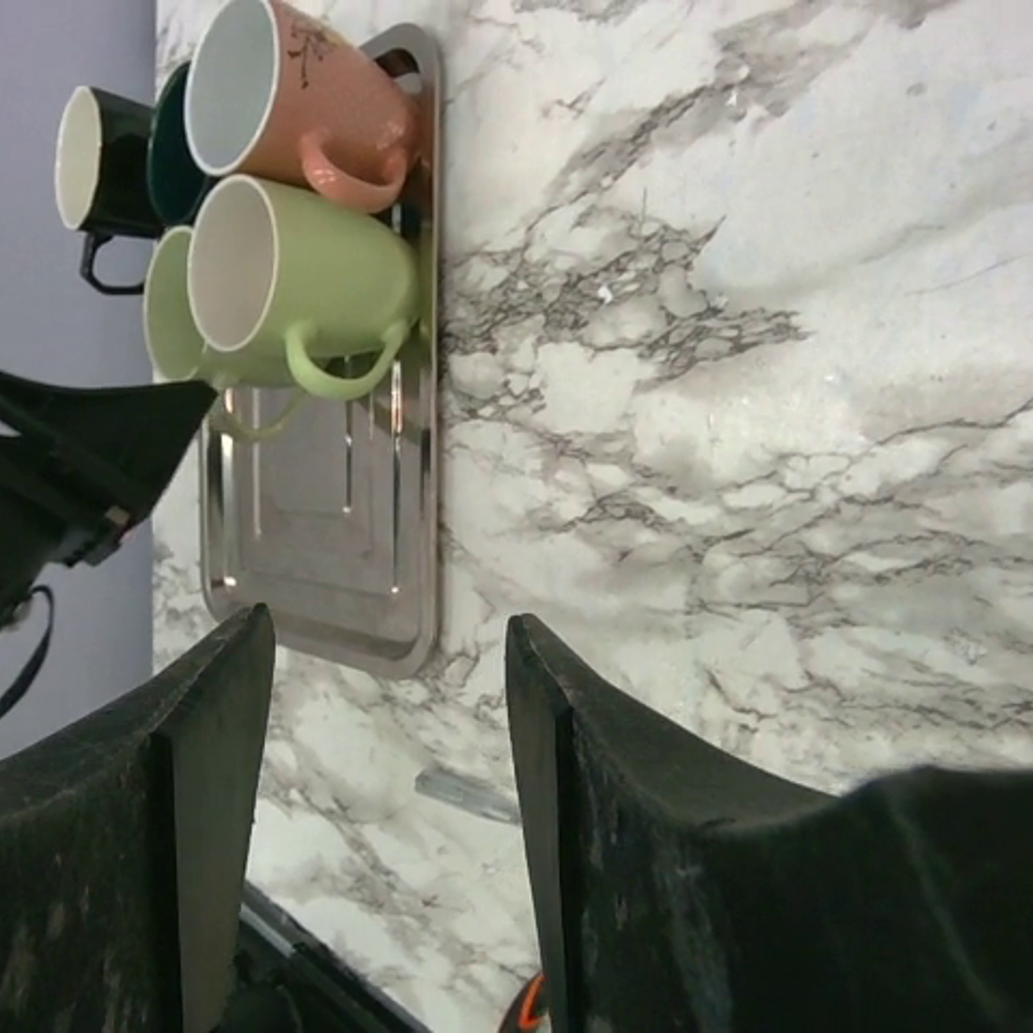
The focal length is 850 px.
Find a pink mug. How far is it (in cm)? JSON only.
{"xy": [289, 106], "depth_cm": 37.1}
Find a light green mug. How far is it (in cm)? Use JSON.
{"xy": [304, 280], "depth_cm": 38.0}
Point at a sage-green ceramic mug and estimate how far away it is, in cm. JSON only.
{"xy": [179, 354], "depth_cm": 50.7}
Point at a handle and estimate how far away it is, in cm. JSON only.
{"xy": [336, 184], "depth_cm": 37.4}
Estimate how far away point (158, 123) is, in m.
0.488
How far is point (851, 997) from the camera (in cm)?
3.7
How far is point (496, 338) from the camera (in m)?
0.412
